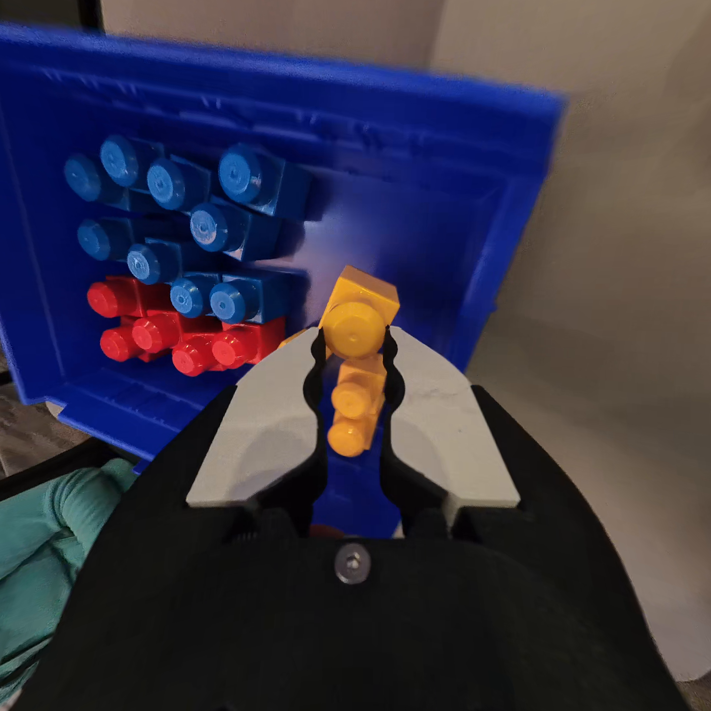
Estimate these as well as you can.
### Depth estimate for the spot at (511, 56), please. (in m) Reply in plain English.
The distance from the camera to the spot at (511, 56) is 0.156 m.

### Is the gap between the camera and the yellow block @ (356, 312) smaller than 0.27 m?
yes

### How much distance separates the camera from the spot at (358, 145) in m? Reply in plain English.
Along the camera's viewing axis, the spot at (358, 145) is 0.144 m out.

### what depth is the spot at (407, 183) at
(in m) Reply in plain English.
Measured from the camera, the spot at (407, 183) is 0.185 m away.

